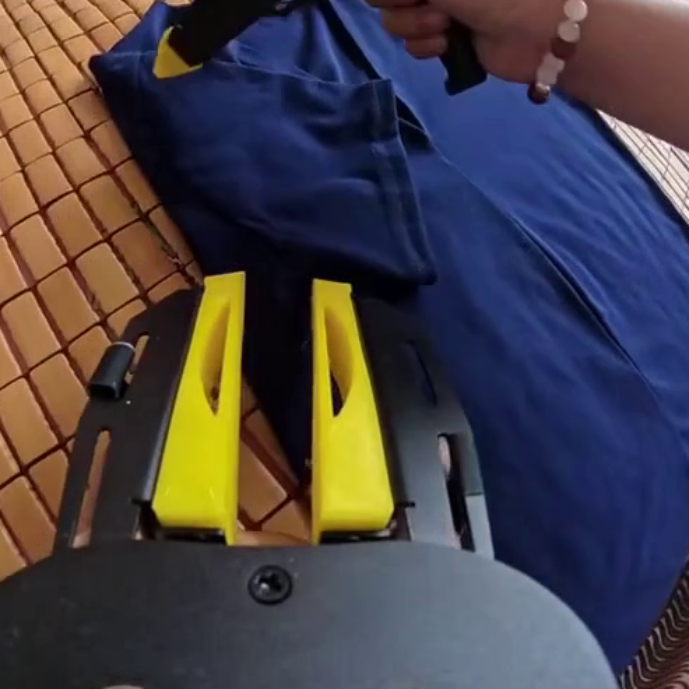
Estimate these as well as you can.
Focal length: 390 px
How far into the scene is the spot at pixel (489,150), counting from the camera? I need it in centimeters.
27.8
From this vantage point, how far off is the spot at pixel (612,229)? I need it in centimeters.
29.4
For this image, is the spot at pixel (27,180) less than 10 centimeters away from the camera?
No.
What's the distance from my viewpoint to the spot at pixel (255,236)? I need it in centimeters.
20.6
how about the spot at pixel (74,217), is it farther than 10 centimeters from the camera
Yes.
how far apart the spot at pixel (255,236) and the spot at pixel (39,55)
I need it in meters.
0.270
